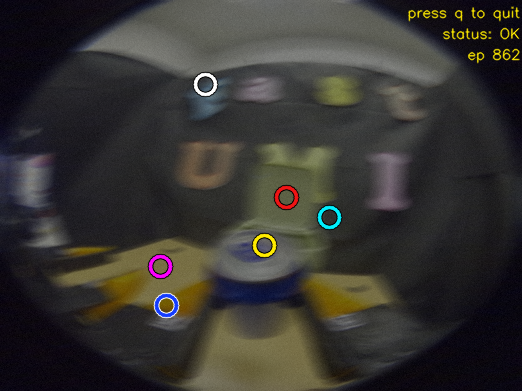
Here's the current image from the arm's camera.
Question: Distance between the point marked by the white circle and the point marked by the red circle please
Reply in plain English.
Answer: It comes to 1134 mm.

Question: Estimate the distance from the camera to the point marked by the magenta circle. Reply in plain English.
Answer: Looks like 568 mm.

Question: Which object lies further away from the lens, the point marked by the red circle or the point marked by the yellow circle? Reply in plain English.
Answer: The point marked by the red circle is more distant.

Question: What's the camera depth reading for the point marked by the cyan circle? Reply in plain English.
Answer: Approximately 746 mm.

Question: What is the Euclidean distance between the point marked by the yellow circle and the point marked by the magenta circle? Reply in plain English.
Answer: Straight line: 683 mm.

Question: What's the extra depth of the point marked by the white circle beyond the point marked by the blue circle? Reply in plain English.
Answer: Depth difference is 880 mm.

